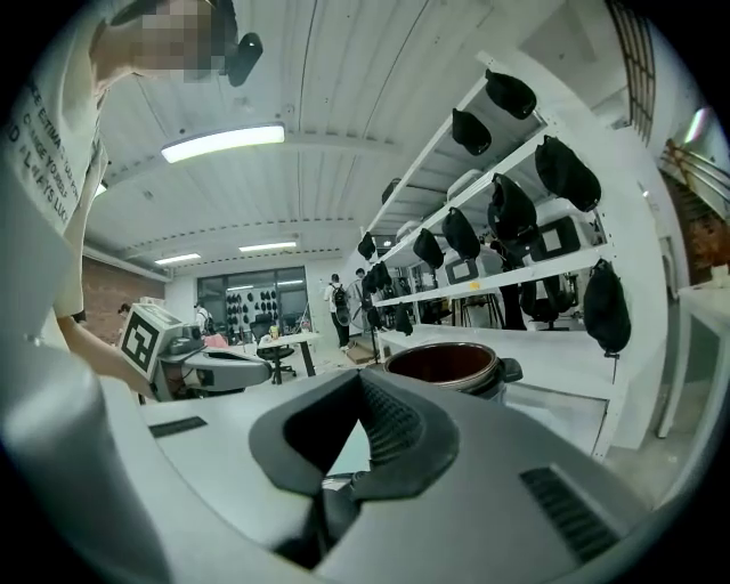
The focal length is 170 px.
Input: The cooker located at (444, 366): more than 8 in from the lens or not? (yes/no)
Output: yes
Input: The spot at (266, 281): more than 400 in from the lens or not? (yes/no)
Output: no
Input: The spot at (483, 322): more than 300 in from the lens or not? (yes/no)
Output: no
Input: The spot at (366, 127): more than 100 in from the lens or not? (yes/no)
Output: no
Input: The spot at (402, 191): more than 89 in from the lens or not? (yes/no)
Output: no
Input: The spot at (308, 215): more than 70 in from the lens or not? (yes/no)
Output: yes
